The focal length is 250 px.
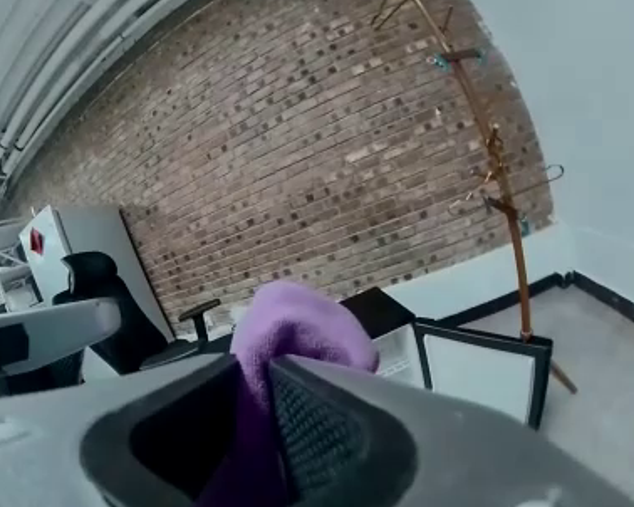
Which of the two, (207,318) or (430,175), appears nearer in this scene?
(430,175)

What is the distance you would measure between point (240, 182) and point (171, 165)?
492 mm

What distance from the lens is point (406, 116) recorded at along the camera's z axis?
1186 millimetres

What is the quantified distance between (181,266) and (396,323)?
135.4 centimetres

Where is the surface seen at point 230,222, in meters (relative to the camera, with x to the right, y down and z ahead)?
(-0.505, -0.181, 1.425)

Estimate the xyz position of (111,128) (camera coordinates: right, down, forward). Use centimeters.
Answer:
(-143.7, -89.5, 130.0)

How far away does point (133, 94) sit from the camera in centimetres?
122.6

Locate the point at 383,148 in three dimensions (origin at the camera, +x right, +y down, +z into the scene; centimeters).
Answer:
(35.1, -52.2, 124.3)

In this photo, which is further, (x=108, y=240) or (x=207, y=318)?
(x=207, y=318)

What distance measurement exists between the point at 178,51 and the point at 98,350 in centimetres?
170.9

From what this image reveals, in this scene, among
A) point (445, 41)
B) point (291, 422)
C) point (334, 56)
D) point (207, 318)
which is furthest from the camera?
point (207, 318)

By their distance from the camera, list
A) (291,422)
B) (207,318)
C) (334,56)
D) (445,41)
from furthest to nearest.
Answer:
1. (207,318)
2. (334,56)
3. (445,41)
4. (291,422)

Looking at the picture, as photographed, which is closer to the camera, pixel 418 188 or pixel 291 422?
pixel 291 422

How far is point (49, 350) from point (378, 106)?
1430mm

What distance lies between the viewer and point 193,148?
131.4 cm

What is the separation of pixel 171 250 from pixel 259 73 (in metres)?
1.251

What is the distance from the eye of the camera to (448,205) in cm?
129.2

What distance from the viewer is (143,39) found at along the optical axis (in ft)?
3.637

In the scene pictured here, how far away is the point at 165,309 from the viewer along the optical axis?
1.658 metres

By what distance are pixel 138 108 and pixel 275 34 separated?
1025mm

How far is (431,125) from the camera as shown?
118.7 cm

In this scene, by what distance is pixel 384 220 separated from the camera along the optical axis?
134.4cm

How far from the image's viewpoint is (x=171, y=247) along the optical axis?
4.960ft
